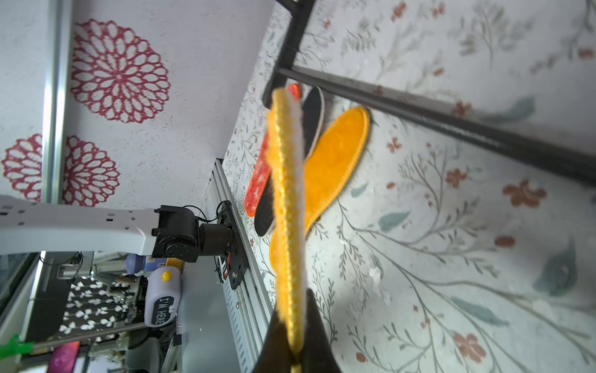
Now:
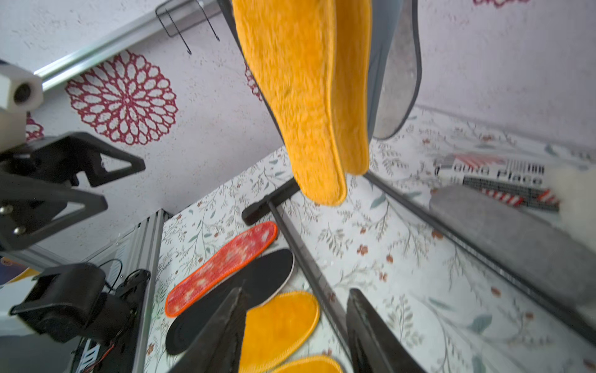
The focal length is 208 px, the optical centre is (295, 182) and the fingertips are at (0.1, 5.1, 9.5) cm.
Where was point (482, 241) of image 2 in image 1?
out of view
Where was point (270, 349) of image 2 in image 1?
[332, 178]
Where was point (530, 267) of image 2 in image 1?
out of view
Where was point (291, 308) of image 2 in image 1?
[337, 134]
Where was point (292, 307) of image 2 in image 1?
[338, 133]
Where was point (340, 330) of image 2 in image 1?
[400, 106]
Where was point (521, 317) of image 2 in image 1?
out of view
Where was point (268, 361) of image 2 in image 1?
[334, 187]
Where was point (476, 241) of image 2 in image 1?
out of view
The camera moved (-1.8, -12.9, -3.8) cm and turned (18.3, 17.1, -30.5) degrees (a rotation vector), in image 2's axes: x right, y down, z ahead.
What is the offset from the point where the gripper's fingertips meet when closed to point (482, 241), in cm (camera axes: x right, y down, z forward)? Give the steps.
Same point in image 1: out of view, so can't triangulate
Depth ≈ 24.4 cm
Right of the camera ≈ 21.9 cm
Down from the camera ≈ 6.4 cm
Offset = (right, down, depth) - fingertips = (21.9, 6.4, 24.4) - (0.1, 5.1, 9.5) = (21.8, 1.3, 14.9) cm
Would closing now pinch that exact spot? no
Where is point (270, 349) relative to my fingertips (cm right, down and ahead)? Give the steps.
Same point in image 1: (332, 178)
Lens distortion: small, but non-square pixels can throw off triangulation
Depth ≈ 27.1 cm
Right of the camera ≈ -3.2 cm
Down from the camera ≈ 20.2 cm
Offset = (right, down, depth) - fingertips = (-3.2, 20.2, 27.1) - (0.1, 5.1, 9.5) = (-3.3, 15.1, 17.6) cm
Would closing now pinch that exact spot? no
